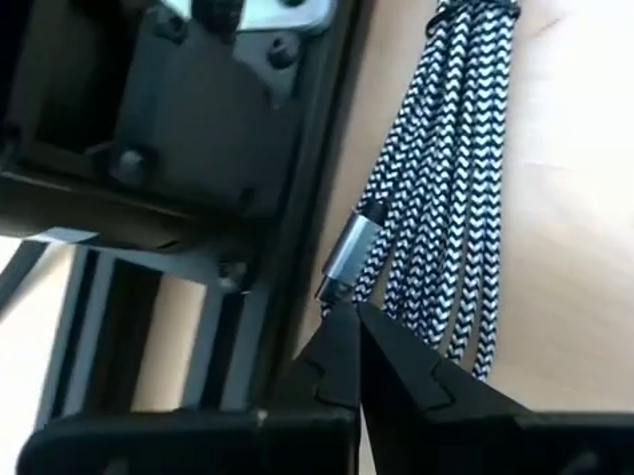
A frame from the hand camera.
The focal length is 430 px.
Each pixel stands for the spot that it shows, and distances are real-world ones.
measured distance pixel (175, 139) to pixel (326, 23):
2.2 inches
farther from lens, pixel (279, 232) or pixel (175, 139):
pixel (279, 232)
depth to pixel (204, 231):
3.8 inches
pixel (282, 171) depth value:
4.4 inches
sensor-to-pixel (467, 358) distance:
3.9 inches
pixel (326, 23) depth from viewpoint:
4.3 inches
